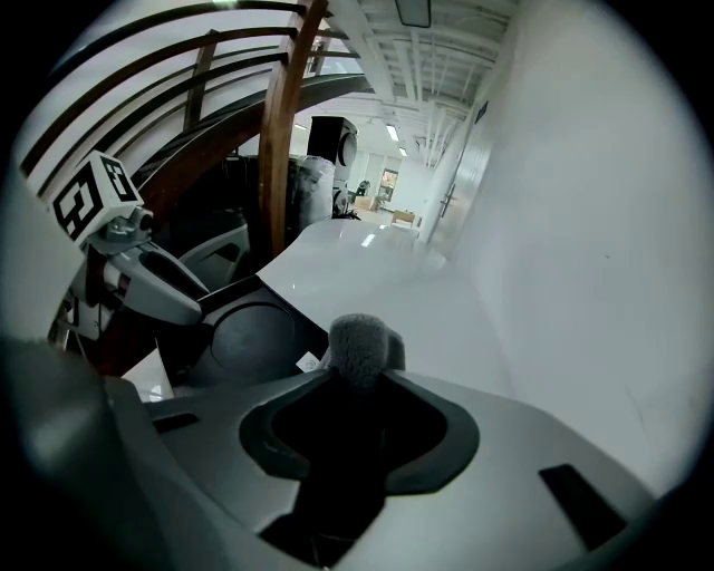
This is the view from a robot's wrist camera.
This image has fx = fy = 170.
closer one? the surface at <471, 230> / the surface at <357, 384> the surface at <357, 384>
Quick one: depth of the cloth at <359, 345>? approximately 98 millimetres
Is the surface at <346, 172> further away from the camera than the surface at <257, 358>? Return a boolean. true
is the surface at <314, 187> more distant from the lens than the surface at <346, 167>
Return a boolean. false
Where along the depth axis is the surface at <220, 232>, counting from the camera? approximately 761 millimetres
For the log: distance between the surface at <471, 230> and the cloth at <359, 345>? approximately 781 millimetres
